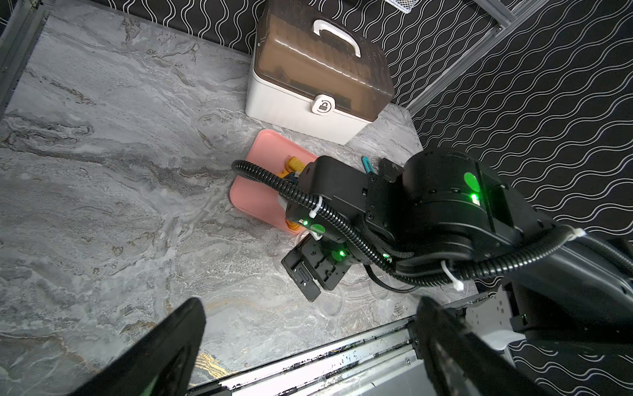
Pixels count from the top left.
Give me the range from the camera to the surface at (376, 237). Round it. about 18 cm
From where this photo was taken, how far away is the surface at (316, 228)? Round it. about 20 cm
So how far away from us is the surface at (266, 213) in this picture? Round it. about 48 cm
What's the spatial distance between the surface at (266, 213) and the surface at (316, 228)? Round it. about 30 cm
Which is nearer in depth, the surface at (378, 159) or the surface at (101, 155)? the surface at (101, 155)
The surface at (267, 223) or the surface at (481, 352): which one is nearer the camera? the surface at (481, 352)
Report the point-to-point distance between the surface at (481, 352) and the surface at (267, 223). Round it. about 44 cm
